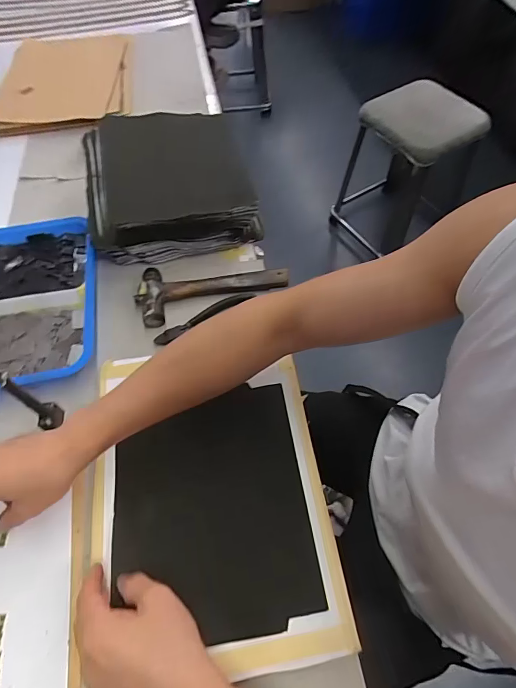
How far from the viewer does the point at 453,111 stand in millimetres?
1166

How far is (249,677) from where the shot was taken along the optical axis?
1.170 feet

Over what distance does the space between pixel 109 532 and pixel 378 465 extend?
1.168ft

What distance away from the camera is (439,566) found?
1.519ft

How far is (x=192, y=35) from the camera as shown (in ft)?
3.070

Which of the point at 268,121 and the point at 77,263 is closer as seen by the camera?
the point at 77,263

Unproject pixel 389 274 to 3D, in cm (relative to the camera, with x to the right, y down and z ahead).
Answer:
(11.4, -6.0, 35.4)

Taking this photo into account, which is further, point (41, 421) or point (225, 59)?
point (225, 59)

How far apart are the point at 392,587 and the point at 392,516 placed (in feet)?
0.502

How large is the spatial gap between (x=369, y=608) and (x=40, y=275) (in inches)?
26.15

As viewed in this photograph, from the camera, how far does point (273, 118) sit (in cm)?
191.4

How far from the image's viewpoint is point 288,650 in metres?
0.365

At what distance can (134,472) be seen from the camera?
64.1 cm

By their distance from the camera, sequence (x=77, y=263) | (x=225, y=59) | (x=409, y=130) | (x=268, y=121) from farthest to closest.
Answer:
1. (x=268, y=121)
2. (x=225, y=59)
3. (x=409, y=130)
4. (x=77, y=263)

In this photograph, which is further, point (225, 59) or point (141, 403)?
point (225, 59)

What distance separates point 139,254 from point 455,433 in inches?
18.13

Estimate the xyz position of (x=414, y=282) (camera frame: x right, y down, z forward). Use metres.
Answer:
(0.133, -0.053, 0.350)

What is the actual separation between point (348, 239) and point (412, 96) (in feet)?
1.595

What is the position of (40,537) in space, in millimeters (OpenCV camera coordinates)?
(-227, 202, 428)

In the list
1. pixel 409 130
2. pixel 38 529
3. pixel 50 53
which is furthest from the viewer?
pixel 409 130

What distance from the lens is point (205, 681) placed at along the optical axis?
0.299 metres

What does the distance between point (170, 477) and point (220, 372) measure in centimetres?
31.9

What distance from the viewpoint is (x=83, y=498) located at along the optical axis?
435mm
